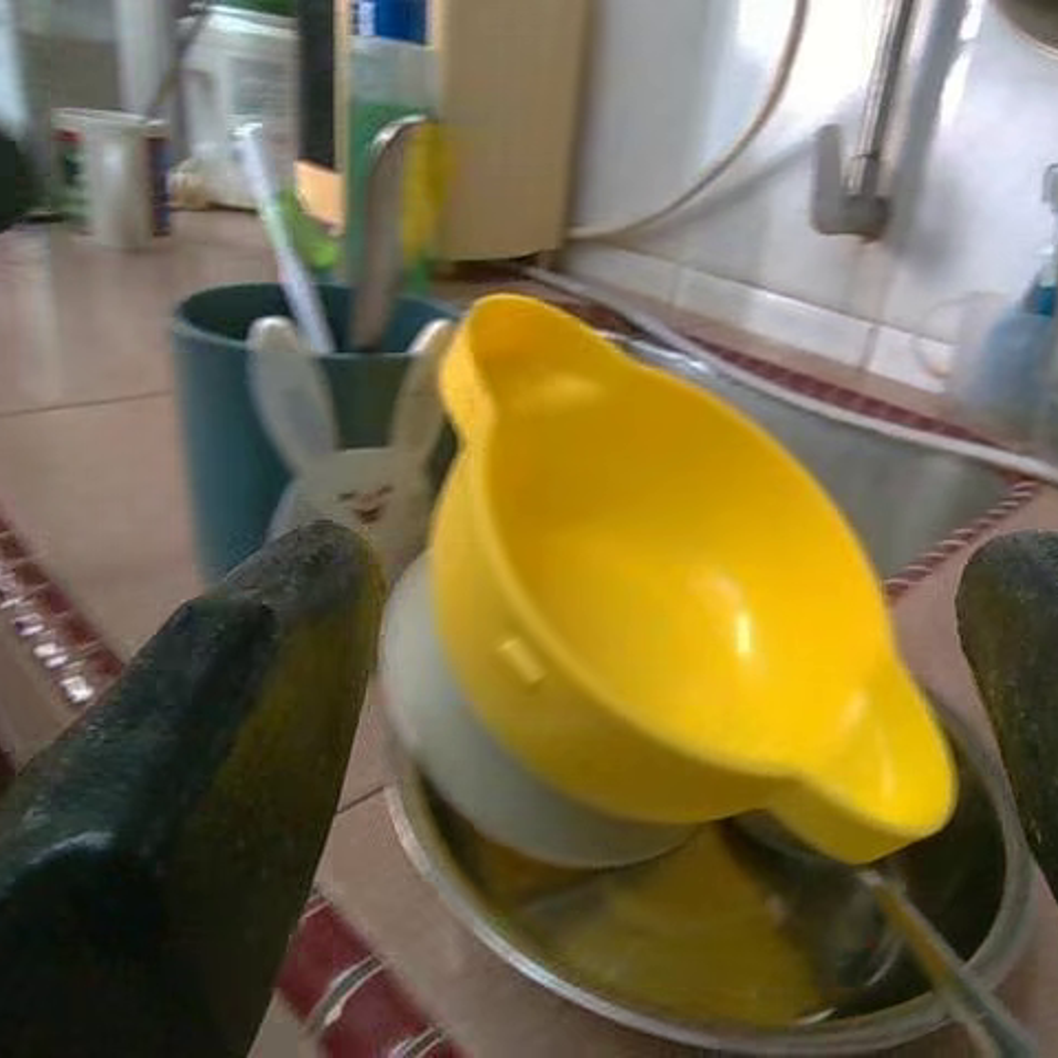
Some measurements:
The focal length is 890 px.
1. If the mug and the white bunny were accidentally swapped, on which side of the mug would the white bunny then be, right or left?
left
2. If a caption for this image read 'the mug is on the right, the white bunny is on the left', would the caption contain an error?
yes
